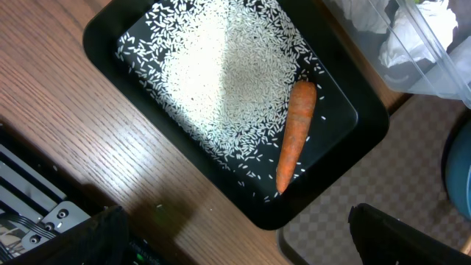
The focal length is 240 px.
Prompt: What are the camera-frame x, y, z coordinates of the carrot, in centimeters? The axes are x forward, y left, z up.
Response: (24.9, -6.9, 3.6)

